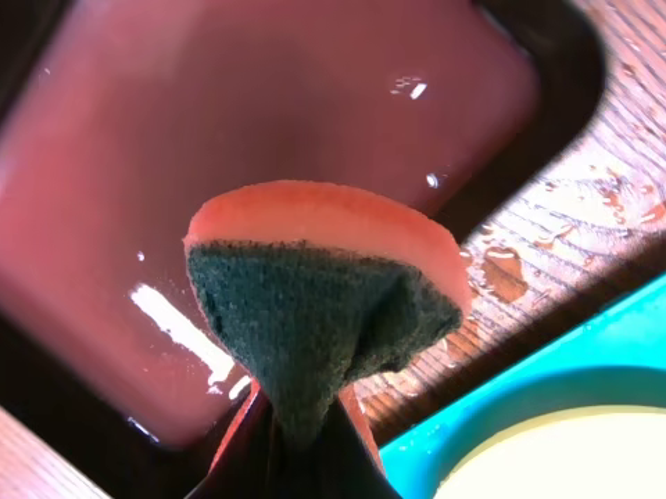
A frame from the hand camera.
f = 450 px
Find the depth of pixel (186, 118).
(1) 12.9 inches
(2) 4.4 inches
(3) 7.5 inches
3
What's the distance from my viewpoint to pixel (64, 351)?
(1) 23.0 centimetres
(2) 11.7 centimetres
1
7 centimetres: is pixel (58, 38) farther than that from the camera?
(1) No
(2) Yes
2
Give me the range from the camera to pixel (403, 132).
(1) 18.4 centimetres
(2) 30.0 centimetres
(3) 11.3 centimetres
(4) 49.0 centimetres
1
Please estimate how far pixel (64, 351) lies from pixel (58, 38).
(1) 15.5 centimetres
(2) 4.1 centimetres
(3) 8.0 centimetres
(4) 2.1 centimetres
1
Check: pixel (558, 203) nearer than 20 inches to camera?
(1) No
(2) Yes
2
